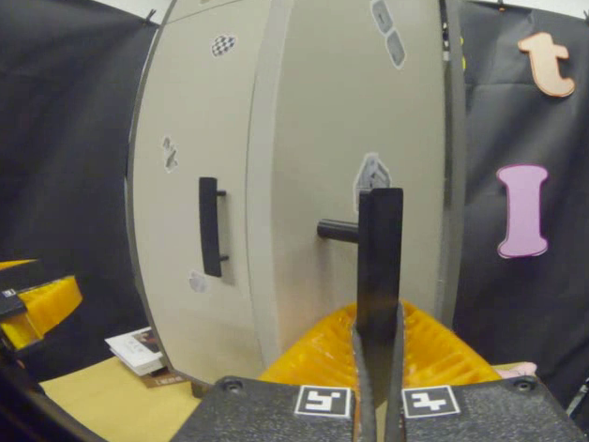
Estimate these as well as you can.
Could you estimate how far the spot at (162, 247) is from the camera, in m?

Its depth is about 0.477 meters.

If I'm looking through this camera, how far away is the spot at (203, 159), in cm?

Depth: 41.5 centimeters.

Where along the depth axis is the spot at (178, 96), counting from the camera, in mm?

426 millimeters.

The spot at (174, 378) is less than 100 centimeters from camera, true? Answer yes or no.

yes

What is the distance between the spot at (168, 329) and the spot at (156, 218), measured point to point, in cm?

Approximately 25.2 centimeters.

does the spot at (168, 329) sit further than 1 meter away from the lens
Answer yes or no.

no

